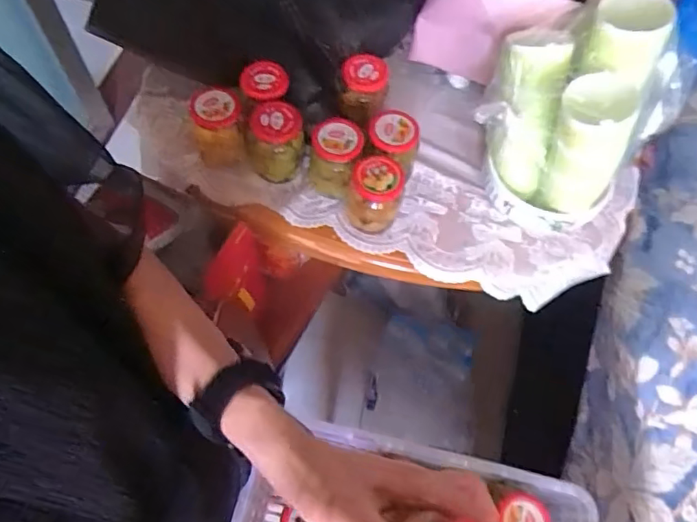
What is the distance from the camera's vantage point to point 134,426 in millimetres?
311

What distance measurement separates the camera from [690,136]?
0.927 meters

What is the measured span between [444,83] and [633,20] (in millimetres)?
387

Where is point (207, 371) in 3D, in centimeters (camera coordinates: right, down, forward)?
(-9.4, 7.3, 35.8)

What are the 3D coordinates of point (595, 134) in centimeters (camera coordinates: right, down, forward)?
(29.3, -15.1, 64.5)

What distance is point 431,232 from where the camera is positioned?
2.784 ft

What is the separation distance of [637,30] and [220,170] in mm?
608

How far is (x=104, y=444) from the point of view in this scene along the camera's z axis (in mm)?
276

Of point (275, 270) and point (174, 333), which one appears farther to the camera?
point (275, 270)

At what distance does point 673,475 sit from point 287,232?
0.632 metres

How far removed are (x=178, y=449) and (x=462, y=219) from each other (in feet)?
1.957

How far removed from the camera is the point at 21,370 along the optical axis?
0.758 ft

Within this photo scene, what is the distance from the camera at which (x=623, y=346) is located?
0.799 metres

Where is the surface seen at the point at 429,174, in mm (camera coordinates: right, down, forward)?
(132, -142, 884)

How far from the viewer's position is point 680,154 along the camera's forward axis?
916mm

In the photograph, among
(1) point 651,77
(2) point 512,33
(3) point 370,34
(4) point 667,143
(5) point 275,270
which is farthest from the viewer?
(5) point 275,270

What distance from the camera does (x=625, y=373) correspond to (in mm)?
785

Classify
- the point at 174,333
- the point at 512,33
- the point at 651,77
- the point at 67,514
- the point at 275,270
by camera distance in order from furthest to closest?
the point at 275,270 > the point at 512,33 > the point at 651,77 > the point at 174,333 > the point at 67,514

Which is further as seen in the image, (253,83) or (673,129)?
(673,129)

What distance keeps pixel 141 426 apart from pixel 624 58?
647mm

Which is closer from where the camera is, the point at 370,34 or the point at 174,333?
the point at 174,333

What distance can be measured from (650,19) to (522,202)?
0.270 meters

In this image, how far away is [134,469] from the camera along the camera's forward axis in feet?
1.002
